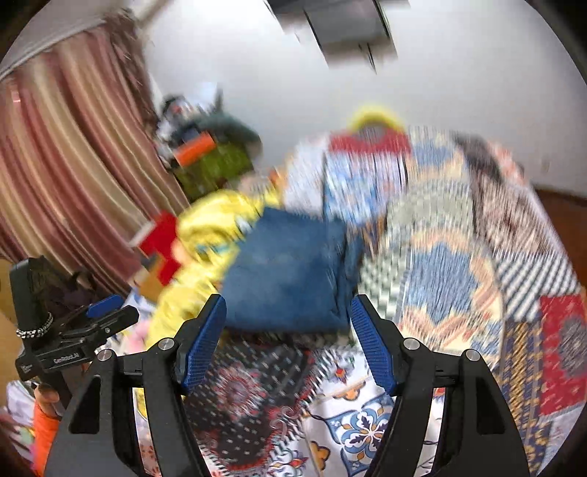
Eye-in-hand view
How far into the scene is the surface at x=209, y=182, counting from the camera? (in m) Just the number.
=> 1.395
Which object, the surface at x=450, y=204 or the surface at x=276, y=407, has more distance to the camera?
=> surface at x=450, y=204
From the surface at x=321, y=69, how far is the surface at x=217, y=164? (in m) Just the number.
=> 0.892
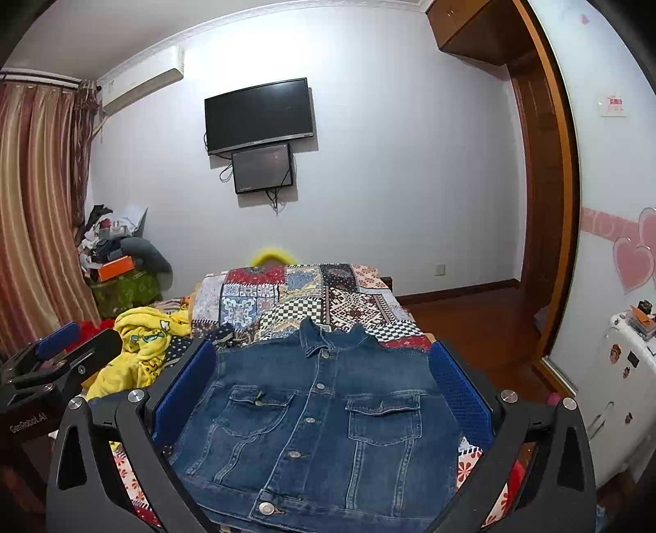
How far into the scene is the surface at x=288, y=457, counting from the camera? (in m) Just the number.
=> 0.253
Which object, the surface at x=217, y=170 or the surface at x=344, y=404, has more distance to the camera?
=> surface at x=217, y=170
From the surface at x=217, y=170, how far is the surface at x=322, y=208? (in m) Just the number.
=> 0.768
